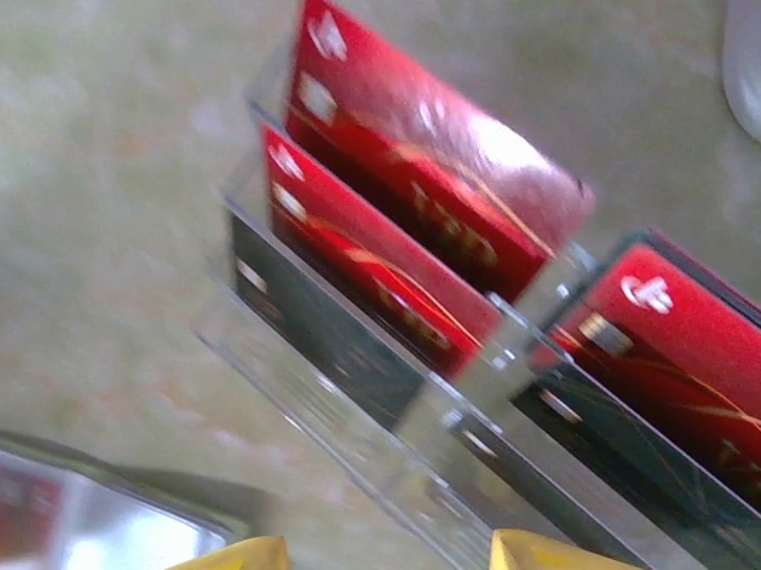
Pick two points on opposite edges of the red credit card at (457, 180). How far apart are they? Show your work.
True size ~ 8.8 cm
Edge pixels: (295, 55), (553, 254)
Apparent size = sqrt((553 - 295)**2 + (254 - 55)**2) = 326 px
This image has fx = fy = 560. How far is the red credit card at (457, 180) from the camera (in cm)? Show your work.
Distance from the camera = focal length * true size / apparent size = 560 * 8.8 / 326 = 15.1 cm
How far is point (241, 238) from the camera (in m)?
0.19
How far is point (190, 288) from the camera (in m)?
0.26
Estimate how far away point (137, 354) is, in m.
0.26
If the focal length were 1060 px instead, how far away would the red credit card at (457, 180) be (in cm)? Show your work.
Distance from the camera = focal length * true size / apparent size = 1060 * 8.8 / 326 = 28.6 cm
